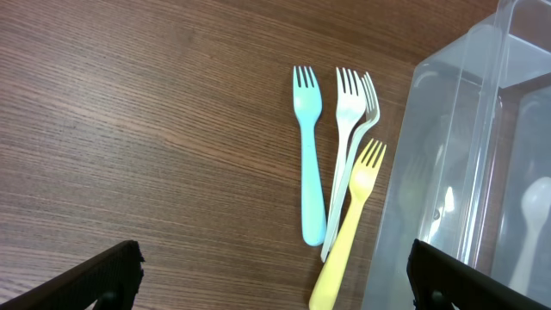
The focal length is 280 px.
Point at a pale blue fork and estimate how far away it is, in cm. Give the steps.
Pixel: (306, 95)
Edges: (306, 67), (312, 246)
Size in the image = sqrt((312 - 306)^2 + (246 - 67)^2) = 179 px
Real size ≈ 15.8 cm
Depth = focal length * real size / size in the image = 280 * 15.8 / 179 = 24.7 cm
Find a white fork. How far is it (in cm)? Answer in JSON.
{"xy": [372, 102], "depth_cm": 25.1}
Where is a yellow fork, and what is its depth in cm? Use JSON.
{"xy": [368, 162], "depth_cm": 25.8}
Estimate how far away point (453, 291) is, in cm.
7.1
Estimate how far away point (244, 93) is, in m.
0.24
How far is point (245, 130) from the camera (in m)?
0.24
